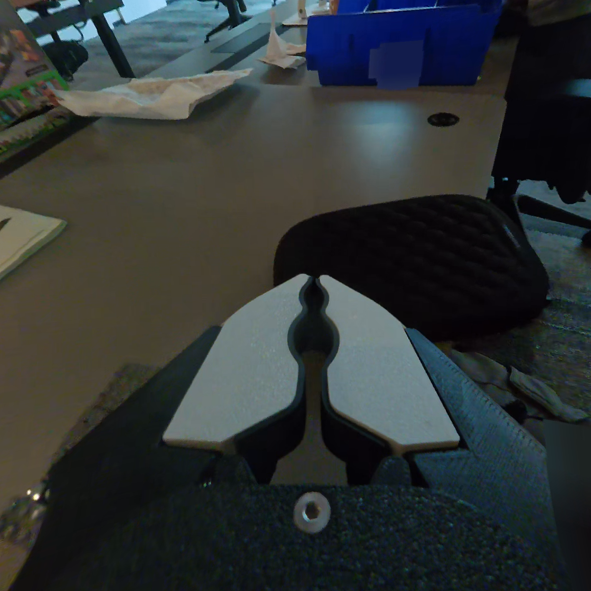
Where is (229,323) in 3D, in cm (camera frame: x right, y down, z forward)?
(-2.0, 0.9, 9.7)

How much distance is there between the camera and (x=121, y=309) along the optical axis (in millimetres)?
254

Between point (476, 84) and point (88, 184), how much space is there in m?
0.585

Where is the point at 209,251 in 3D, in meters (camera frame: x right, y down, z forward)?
(-0.074, -0.038, 0.280)

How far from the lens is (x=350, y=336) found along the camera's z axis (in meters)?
0.090

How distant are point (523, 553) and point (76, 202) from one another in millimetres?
449

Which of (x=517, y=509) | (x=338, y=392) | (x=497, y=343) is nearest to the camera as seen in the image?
(x=517, y=509)

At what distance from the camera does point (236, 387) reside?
76 mm

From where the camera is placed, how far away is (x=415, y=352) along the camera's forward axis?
8.4 cm

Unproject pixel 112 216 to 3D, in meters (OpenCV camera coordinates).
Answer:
(-0.188, -0.081, 0.338)

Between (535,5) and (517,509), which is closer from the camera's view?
(517,509)

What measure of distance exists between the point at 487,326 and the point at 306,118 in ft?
1.170

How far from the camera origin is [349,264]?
217mm

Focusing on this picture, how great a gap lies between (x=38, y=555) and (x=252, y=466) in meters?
0.036

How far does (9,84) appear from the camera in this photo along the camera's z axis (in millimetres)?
466

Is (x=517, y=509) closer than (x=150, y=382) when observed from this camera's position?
Yes

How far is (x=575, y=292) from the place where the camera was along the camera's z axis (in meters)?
0.957

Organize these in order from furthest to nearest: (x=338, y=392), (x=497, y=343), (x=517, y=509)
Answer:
(x=497, y=343), (x=338, y=392), (x=517, y=509)

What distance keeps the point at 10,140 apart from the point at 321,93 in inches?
17.87

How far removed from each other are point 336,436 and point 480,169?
31.6 cm

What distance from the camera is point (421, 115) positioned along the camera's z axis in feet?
1.208

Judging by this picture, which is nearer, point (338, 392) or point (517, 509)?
point (517, 509)

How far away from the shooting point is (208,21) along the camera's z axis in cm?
397.7
